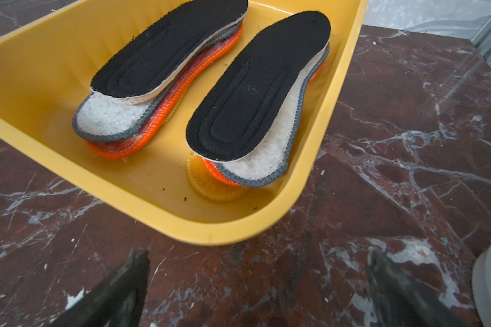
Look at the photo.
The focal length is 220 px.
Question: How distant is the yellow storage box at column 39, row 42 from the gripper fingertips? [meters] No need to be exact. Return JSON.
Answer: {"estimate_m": 0.24}

